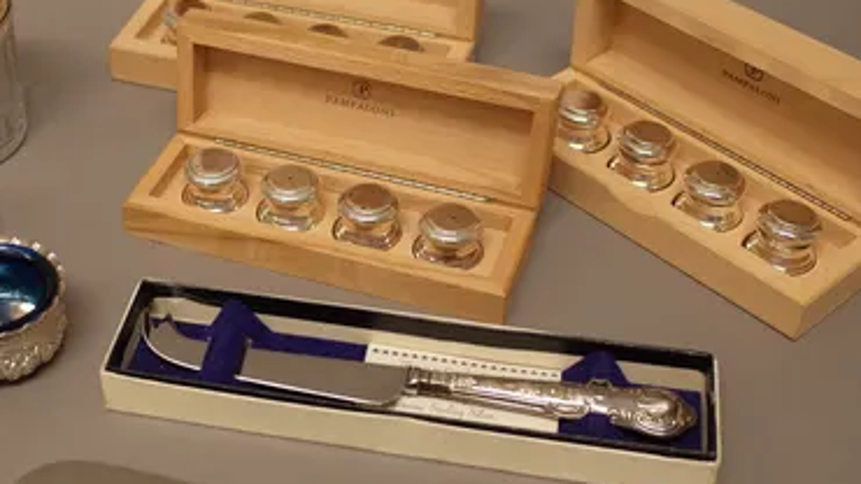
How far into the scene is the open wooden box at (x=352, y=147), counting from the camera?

37.1 inches

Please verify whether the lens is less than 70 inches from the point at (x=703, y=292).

yep

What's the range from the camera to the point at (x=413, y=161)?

36.7 inches

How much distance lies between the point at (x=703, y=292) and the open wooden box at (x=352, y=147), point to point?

6.3 inches

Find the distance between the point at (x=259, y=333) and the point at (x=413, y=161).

4.5 inches

